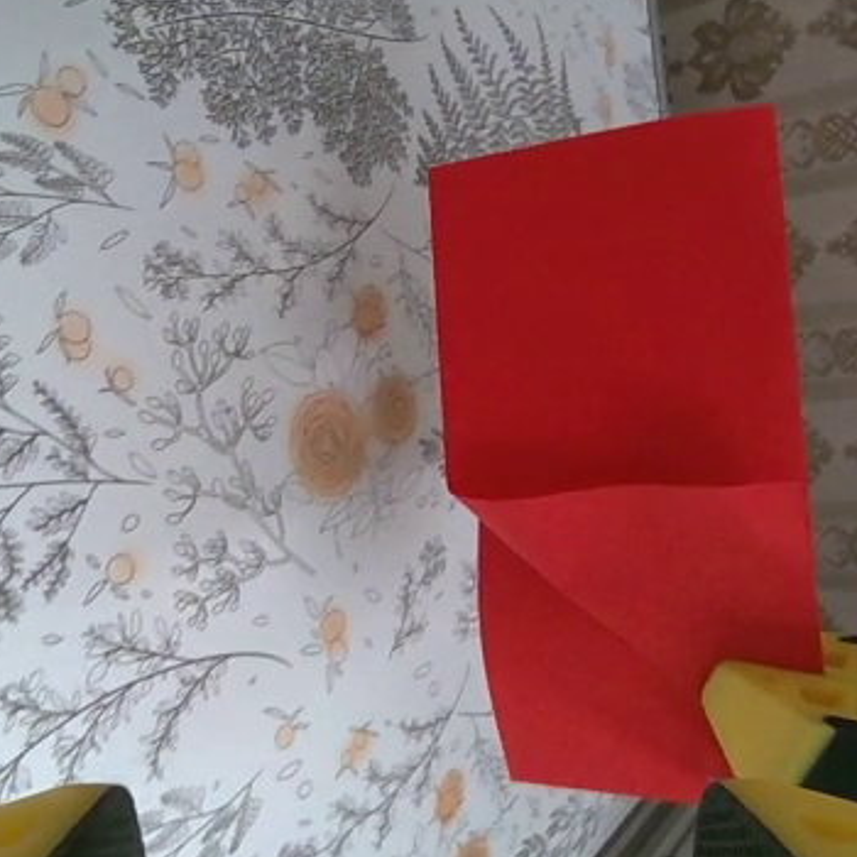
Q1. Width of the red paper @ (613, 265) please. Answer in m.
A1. about 0.098 m

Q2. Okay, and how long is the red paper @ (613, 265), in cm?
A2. about 19.2 cm

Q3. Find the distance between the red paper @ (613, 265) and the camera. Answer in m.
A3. about 0.262 m

